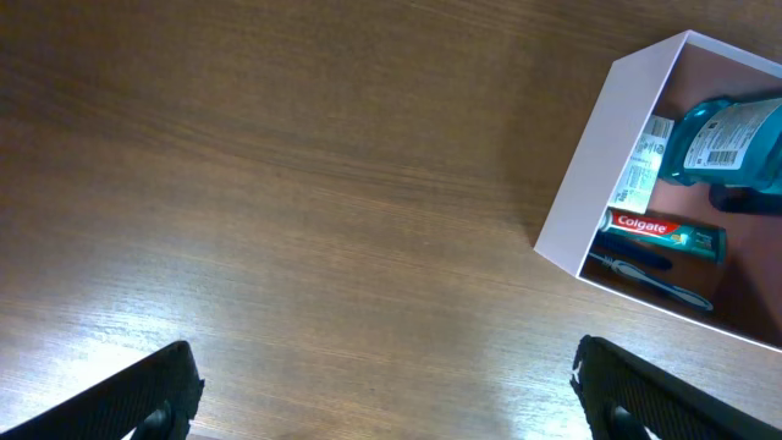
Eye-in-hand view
axial distance tip to the teal bottle seen at column 723, row 152 (millimeters): 219
the toothbrush seen at column 623, row 268 depth estimate (millimeters): 390
end effector tip to the toothpaste tube seen at column 699, row 240 distance (millimeters): 402
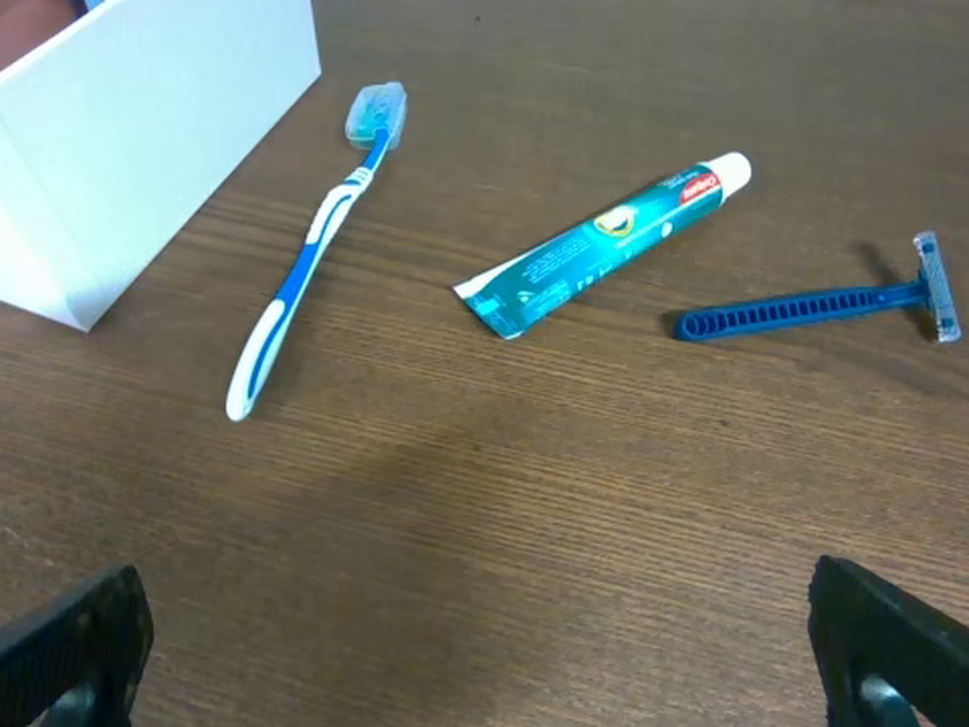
axial distance tip to the blue razor seen at column 739, row 320 (millimeters): 168
the toothbrush seen at column 376, row 118 depth estimate (millimeters): 314
end effector tip to the toothpaste tube seen at column 533, row 283 distance (millimeters): 175
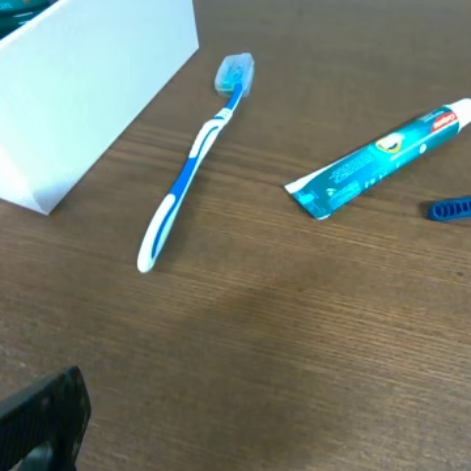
axial distance tip to the toothbrush seen at column 234, row 76 (millimeters): 260
the teal Colgate toothpaste tube seen at column 339, row 182 depth estimate (millimeters): 255
